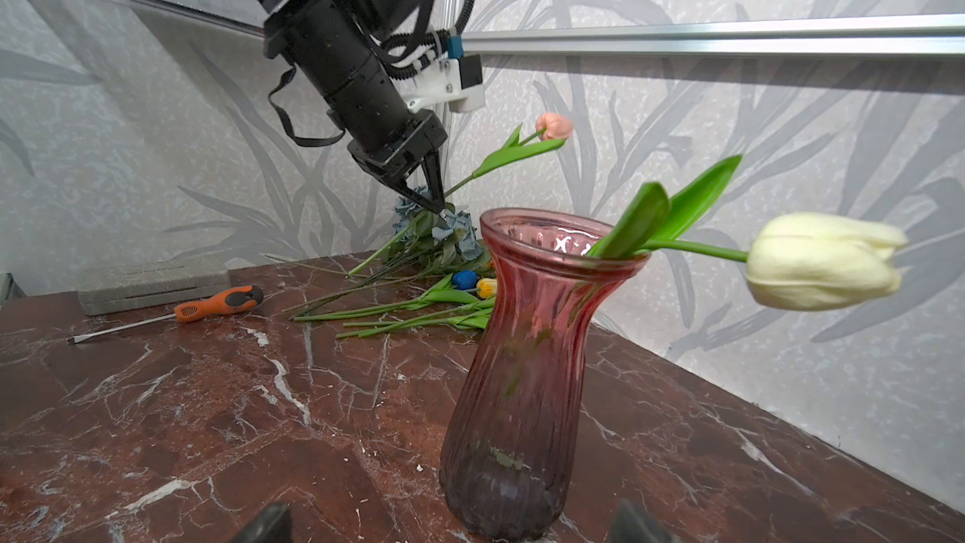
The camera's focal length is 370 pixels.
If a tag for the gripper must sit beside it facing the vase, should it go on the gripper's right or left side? right
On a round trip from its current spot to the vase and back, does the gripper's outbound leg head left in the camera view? no
